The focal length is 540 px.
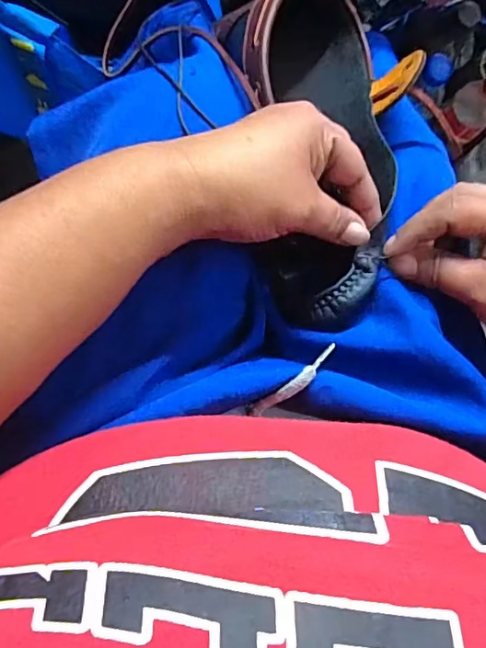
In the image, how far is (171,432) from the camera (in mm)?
232

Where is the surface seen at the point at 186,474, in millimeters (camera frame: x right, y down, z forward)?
(-22, 59, 207)

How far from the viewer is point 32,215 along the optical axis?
221 mm

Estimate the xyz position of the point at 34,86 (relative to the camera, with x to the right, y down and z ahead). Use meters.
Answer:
(-0.176, -0.199, 0.482)

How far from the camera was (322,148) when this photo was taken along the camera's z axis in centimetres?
27.6

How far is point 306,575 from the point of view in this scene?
141mm

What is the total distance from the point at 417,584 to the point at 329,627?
0.03m

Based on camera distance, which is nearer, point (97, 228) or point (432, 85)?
point (97, 228)

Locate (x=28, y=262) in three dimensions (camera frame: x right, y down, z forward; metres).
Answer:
(-0.083, -0.023, 0.215)

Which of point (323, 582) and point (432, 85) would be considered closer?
point (323, 582)

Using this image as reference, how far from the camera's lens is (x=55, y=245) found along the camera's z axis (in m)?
0.22

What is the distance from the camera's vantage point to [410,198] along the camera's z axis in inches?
13.43

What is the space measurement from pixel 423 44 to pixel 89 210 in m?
0.63

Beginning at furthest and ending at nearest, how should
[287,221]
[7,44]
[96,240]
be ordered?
1. [7,44]
2. [287,221]
3. [96,240]

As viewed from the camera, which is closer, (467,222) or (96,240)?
(96,240)

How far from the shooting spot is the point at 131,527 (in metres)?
0.15

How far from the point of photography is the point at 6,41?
453 mm

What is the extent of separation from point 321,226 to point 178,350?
0.349 ft

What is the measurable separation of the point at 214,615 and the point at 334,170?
228 millimetres

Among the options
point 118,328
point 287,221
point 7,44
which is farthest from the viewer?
point 7,44

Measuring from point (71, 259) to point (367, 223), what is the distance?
0.17 meters

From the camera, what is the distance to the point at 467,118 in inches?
27.38
